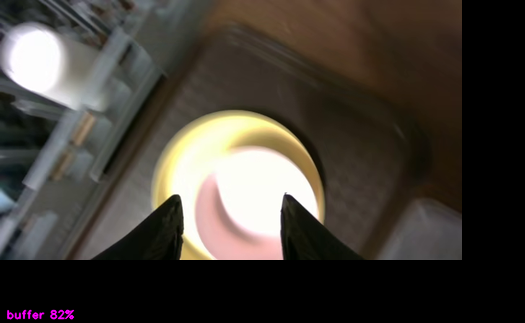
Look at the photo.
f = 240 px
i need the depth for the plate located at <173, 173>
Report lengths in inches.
It's about 10.9 inches away.
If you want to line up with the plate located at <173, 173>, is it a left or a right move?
Easy: left.
